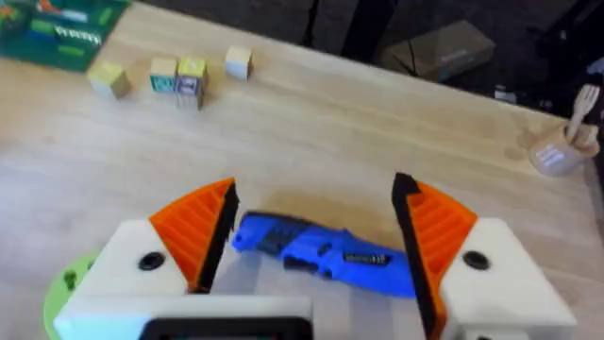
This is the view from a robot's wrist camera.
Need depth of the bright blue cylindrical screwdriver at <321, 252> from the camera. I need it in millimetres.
around 330 mm
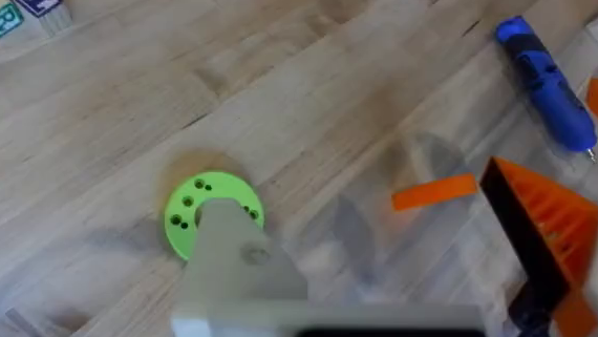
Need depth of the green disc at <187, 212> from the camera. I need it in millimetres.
around 363 mm
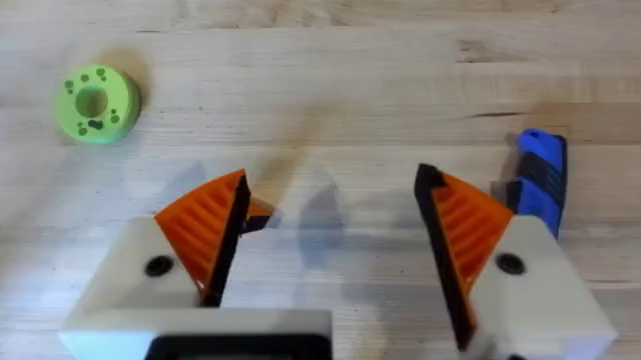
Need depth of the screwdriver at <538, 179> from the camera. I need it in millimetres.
around 357 mm
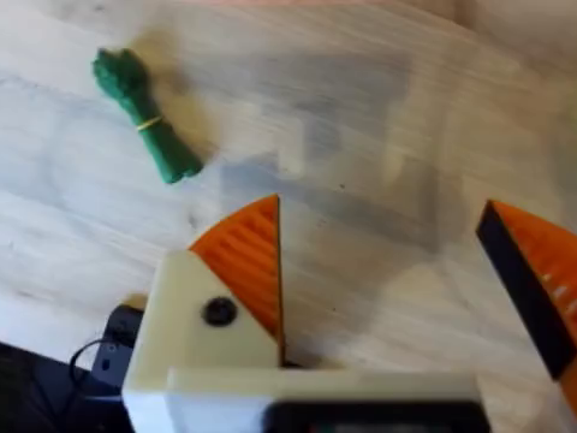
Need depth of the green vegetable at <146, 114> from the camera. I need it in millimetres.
around 312 mm
